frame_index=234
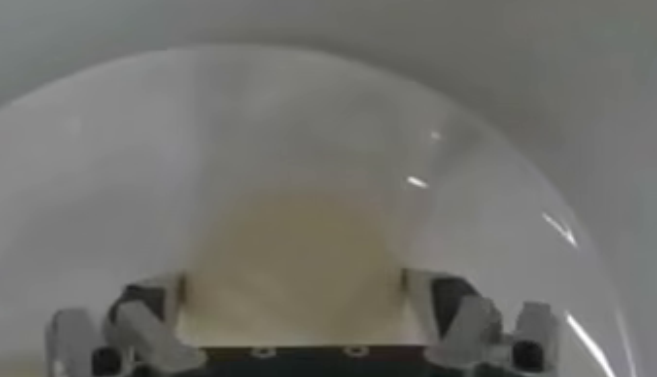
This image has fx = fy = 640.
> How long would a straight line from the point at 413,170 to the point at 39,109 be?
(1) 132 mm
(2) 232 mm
(1) 132 mm
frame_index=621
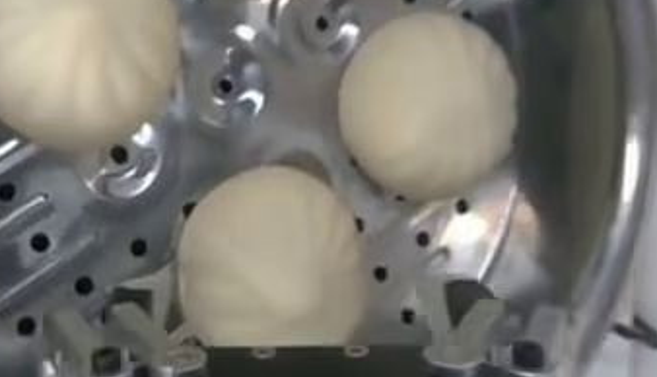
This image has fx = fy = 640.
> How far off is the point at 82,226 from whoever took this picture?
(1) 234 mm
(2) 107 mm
(1) 234 mm
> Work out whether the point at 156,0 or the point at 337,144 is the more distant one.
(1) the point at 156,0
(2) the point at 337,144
(2) the point at 337,144
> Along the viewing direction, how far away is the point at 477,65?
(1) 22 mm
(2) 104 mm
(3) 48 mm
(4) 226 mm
(4) 226 mm
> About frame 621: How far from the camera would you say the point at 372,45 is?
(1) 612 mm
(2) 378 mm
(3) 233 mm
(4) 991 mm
(3) 233 mm
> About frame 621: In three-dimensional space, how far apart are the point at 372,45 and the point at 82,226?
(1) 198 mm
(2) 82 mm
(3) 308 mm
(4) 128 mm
(4) 128 mm
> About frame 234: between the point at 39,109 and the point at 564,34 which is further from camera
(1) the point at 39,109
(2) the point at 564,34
(2) the point at 564,34
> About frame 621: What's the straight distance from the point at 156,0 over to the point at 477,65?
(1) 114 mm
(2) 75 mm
(1) 114 mm
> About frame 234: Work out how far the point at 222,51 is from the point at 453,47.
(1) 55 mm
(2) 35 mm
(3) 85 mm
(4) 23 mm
(3) 85 mm
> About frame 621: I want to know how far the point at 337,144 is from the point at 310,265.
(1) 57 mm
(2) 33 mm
(1) 57 mm
